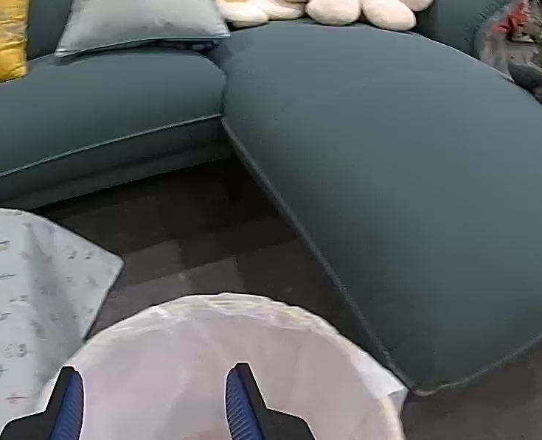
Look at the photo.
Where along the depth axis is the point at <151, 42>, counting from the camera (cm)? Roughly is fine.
I'd say 106 centimetres.
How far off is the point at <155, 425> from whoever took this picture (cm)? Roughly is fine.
The point at <155, 425> sits about 40 centimetres away.
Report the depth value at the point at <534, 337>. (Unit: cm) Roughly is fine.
Around 52 centimetres.
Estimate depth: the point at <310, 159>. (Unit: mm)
Around 705 millimetres.
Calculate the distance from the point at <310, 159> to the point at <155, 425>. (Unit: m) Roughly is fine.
approx 0.45 metres
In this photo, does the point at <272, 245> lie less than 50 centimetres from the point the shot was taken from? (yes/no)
No
